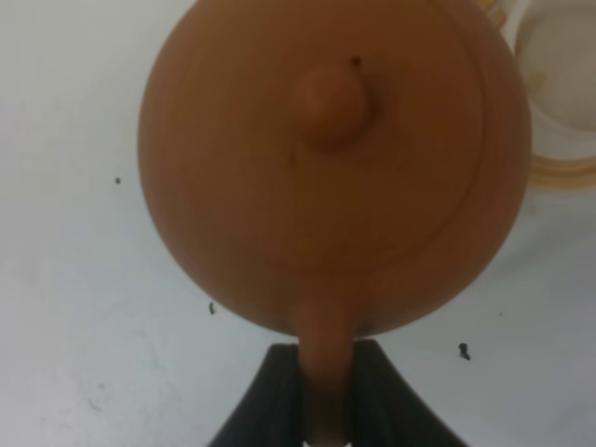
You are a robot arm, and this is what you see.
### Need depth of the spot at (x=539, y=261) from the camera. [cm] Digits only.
20.0

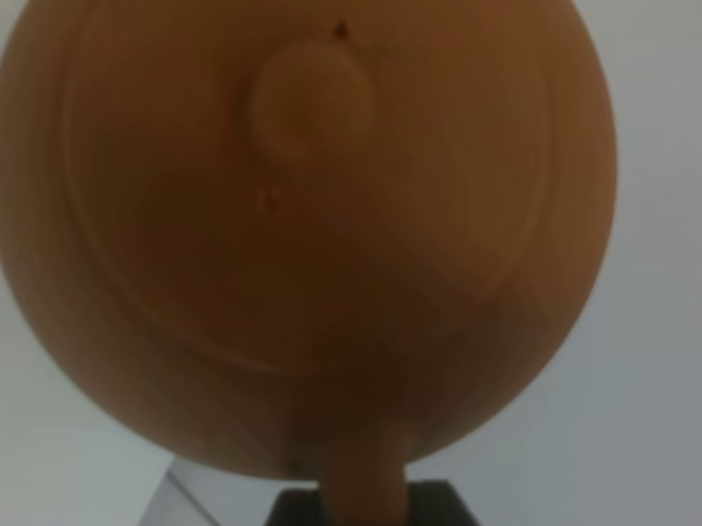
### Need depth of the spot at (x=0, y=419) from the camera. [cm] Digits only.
27.2

